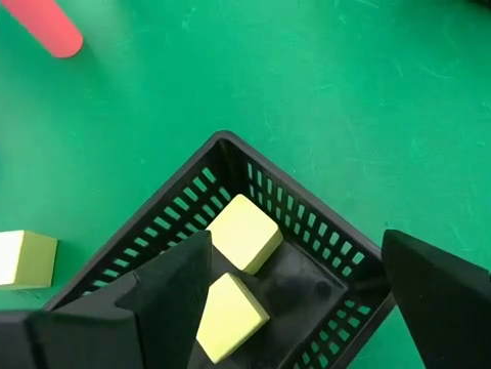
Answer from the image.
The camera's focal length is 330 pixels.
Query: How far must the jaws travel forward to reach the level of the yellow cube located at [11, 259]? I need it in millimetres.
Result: Close to 68 mm.
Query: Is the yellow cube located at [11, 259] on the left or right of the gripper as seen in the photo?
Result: The answer is left.
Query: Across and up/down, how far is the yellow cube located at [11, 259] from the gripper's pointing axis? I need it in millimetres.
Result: It's 159 mm to the left and 52 mm down.
